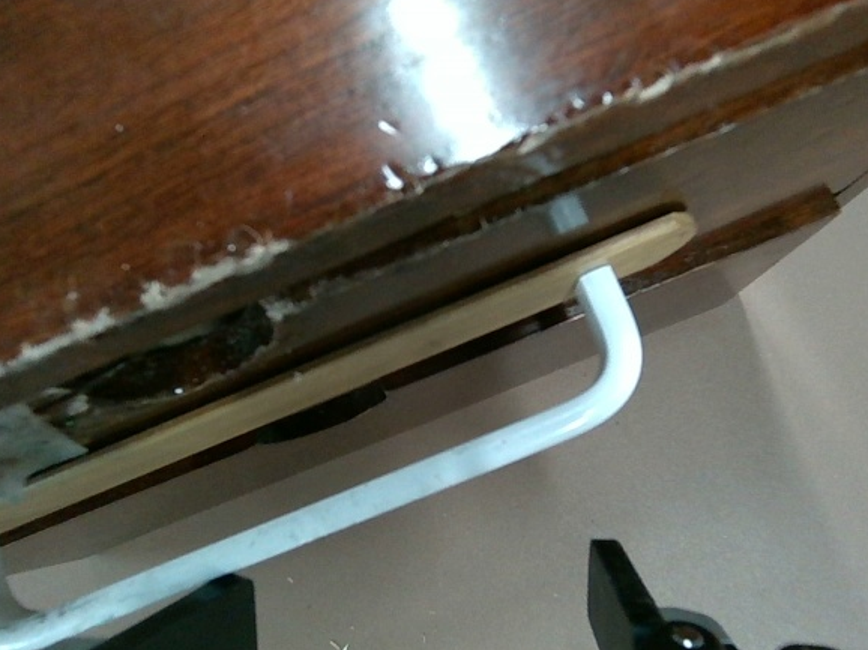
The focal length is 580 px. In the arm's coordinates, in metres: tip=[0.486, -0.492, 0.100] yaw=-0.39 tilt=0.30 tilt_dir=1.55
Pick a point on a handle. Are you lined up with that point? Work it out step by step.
Handle: pixel (6, 629)
Where the gripper would land: (458, 528)
Error right in the picture: about -0.078 m
Error up in the picture: about -0.003 m
Picture right, in the arm's axes = (cos(yaw), sin(yaw)) = (cos(-0.39), sin(-0.39)) = (0.925, -0.380)
Picture up, in the arm's axes = (-sin(yaw), cos(yaw)) = (0.380, 0.925)
Move = error right * picture right + error up * picture up = -0.078 * (0.925, -0.380) + (-0.003) * (0.380, 0.925) = (-0.073, 0.027) m
New position = tip + move = (0.486, -0.492) + (-0.073, 0.027) = (0.413, -0.465) m
Distance to move = sqrt((-0.073)^2 + 0.027^2) = 0.078 m
Lined up (within 0.02 m)? 0.078 >= 0.02, so no
